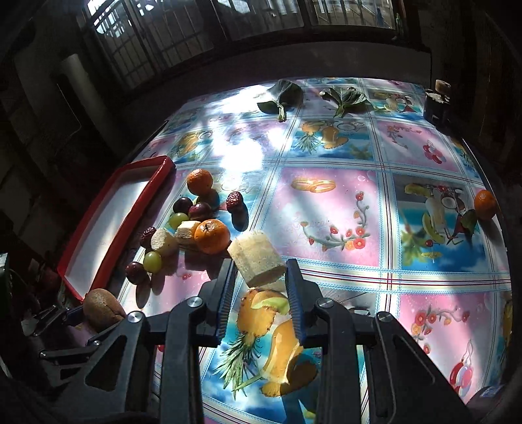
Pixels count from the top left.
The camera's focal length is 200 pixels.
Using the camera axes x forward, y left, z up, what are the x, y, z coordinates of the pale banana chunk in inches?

[4.6, 0.0, -1.0]

